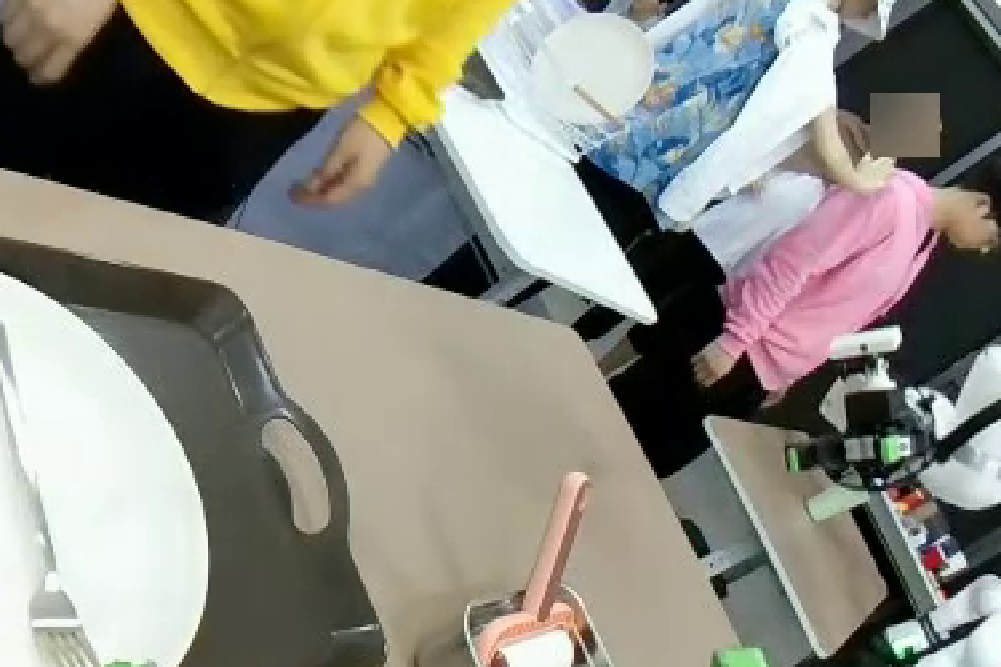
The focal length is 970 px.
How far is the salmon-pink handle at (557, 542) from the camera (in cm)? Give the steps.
Real span ≈ 11.0 cm
Edges: (532, 620), (581, 473)
Span in pixels = √((581 - 532)² + (620 - 473)²) = 155 px
Distance = focal length × real span / span in pixels = 970 × 11.0 / 155 = 68.8 cm
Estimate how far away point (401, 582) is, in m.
0.680
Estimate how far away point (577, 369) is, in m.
1.217
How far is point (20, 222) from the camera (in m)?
0.566
